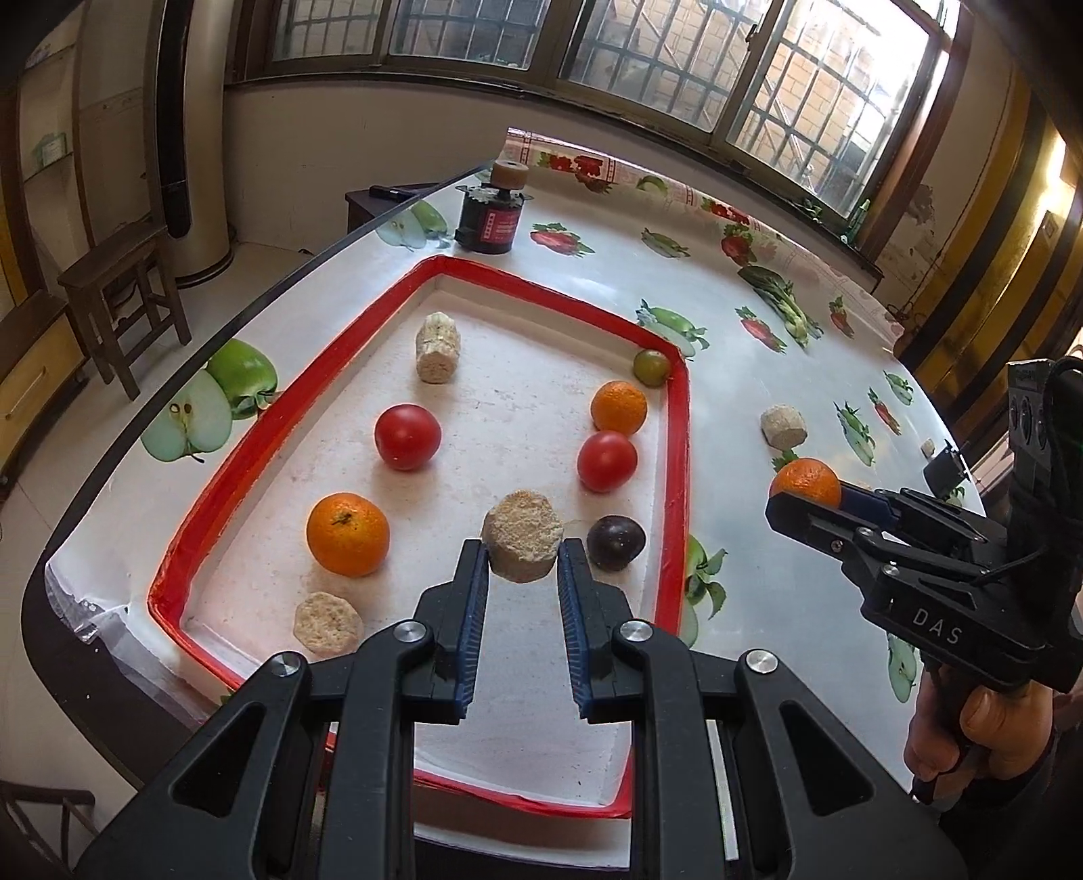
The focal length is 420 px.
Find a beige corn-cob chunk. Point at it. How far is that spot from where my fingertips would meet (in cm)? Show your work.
Where the fingertips would meet: pixel (519, 553), depth ~ 13.1 cm
Beige corn-cob chunk: pixel (523, 545), depth ~ 11.7 cm
Forward = object depth - fingertip depth = 11.7 - 13.1 = -1.4 cm
Right of the fingertips ~ 0.1 cm
Down from the fingertips ~ -0.6 cm
Total distance = sqrt(forward**2 + right**2 + down**2) = sqrt((-1.4)**2 + 0.1**2 + (-0.6)**2) = 1.5 cm
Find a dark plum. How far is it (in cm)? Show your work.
Pixel: (614, 540)
Edges: (594, 522), (632, 560)
Size in pixels = sqrt((632 - 594)**2 + (560 - 522)**2) = 54 px
Real size ~ 2.6 cm
Distance from the camera = focal length * real size / size in pixels = 420 * 2.6 / 54 = 20.2 cm
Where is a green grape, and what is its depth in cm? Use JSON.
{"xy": [652, 366], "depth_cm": 28.9}
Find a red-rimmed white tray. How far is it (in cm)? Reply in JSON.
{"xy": [677, 474], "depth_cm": 22.3}
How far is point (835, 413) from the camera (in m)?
0.380
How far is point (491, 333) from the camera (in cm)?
29.1
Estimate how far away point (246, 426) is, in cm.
19.3
